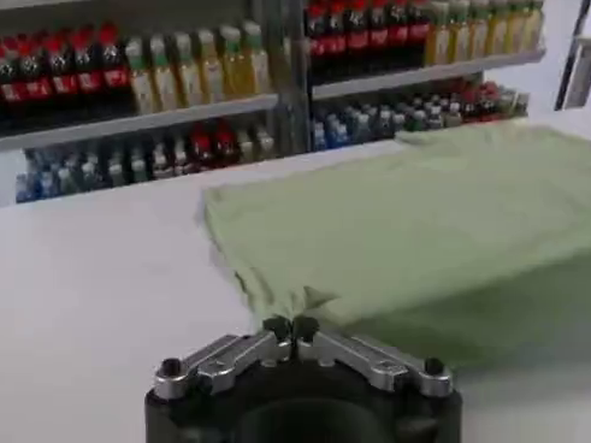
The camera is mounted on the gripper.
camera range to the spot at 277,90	1.247 m.
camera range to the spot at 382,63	1.361 m.
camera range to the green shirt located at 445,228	0.402 m.
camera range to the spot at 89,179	1.208 m.
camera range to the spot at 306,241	0.408 m.
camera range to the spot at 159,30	1.344 m.
